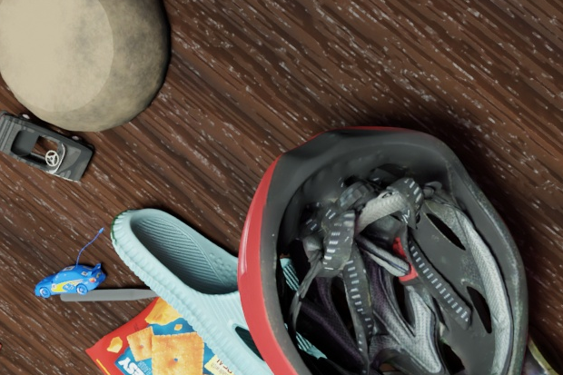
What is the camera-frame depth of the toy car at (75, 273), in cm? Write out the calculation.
Opposite edges: (34, 291), (103, 230)
Physical size across the line of sight ≈ 9.2 cm
Size in pixels = √((103 − 34)² + (291 − 230)²) = 92 px
Focal length ≈ 830 px
Distance = focal length × physical size / size in pixels = 830 × 9.2 / 92 = 83.0 cm
